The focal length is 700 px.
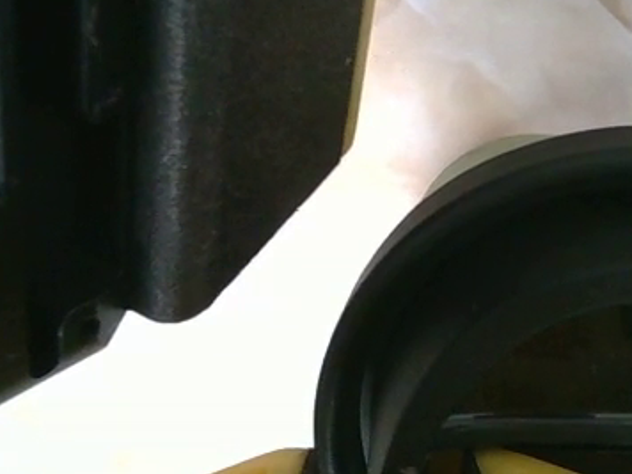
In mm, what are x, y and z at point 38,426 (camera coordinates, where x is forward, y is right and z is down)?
(243, -92, 63)

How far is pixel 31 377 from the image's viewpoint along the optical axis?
73mm

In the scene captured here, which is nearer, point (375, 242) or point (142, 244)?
point (142, 244)

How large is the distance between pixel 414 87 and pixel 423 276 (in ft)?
0.355

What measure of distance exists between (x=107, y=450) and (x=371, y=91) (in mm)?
147

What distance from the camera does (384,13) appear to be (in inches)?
7.51

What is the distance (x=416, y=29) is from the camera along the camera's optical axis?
19.0 cm

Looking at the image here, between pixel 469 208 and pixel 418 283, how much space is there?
1.4 cm

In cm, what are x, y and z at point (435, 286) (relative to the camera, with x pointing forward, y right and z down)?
(9.5, 1.7, 0.7)

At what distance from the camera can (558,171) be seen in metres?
0.088

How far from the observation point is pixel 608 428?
0.291 feet

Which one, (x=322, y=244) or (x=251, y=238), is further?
(x=322, y=244)

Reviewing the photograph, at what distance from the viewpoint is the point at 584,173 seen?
8.8cm

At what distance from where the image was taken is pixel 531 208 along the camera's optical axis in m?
0.092

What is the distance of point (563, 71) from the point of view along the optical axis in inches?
7.36

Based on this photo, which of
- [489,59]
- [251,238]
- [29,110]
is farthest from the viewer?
[489,59]

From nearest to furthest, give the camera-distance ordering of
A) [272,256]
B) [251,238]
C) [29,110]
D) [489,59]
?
[29,110]
[251,238]
[489,59]
[272,256]

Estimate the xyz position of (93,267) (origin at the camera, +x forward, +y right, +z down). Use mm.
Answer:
(76, -23, 3)

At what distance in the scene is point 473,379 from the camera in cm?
8.4

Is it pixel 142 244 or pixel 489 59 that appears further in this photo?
pixel 489 59

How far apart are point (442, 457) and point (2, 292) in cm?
5.8

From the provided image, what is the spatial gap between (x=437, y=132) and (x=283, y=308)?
0.235 ft

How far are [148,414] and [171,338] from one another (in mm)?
29
